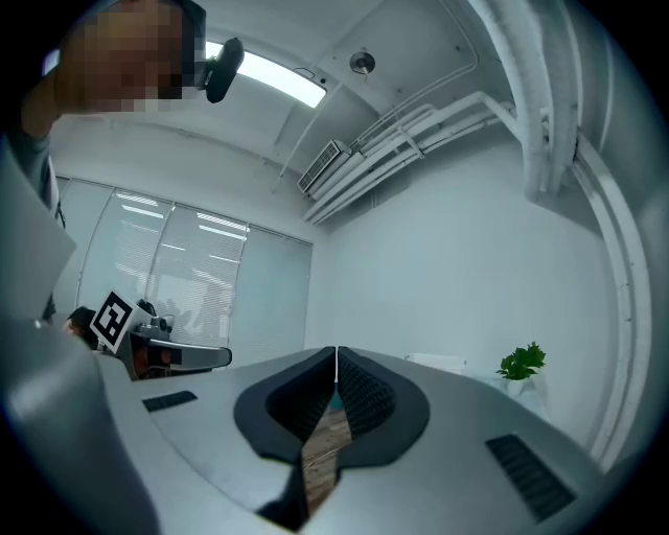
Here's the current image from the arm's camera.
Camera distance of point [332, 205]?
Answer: 2.22 m
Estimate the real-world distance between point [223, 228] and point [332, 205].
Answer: 1.58 m
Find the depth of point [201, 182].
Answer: 1.68 m
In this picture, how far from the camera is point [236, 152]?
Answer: 2.04 m
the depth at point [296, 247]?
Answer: 2.47 m
